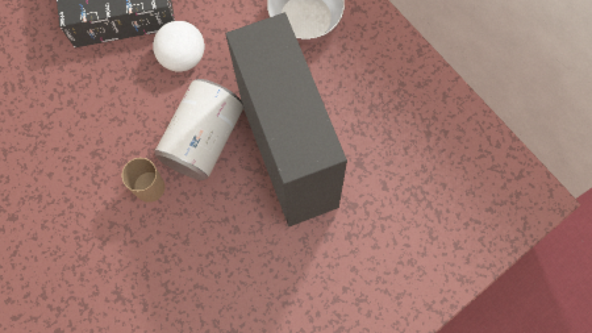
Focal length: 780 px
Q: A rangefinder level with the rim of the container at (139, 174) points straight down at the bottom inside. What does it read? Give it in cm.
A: 6.1
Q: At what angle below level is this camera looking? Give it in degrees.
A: 75
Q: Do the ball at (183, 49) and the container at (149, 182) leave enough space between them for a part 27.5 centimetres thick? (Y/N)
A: N
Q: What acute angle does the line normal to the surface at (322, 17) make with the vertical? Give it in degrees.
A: 1
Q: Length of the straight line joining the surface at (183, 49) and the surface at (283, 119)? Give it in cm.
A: 26.1
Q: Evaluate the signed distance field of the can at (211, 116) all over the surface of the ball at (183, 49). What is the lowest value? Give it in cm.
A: 2.5
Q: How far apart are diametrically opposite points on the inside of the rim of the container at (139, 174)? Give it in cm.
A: 4.0
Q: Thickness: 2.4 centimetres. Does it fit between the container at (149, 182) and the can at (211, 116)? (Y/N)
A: N
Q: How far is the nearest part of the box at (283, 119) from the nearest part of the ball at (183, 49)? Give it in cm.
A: 7.5
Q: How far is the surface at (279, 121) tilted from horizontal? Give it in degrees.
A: 0
